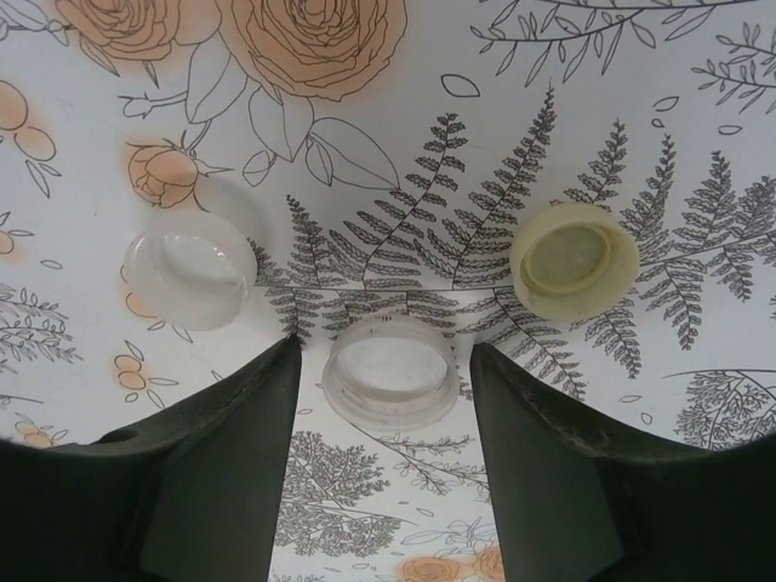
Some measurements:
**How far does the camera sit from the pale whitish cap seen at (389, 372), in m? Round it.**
It's about 0.15 m away.

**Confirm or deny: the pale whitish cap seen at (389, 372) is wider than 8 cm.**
No

